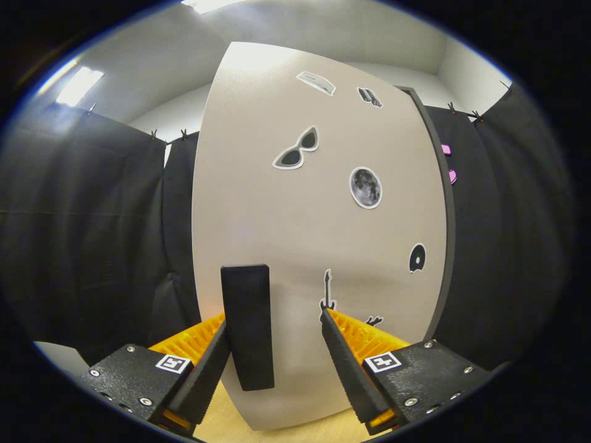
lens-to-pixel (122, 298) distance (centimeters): 76.3
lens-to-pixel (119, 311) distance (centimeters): 71.6
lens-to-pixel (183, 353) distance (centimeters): 6.9
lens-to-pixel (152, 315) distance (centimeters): 88.6
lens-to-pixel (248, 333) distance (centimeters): 11.2
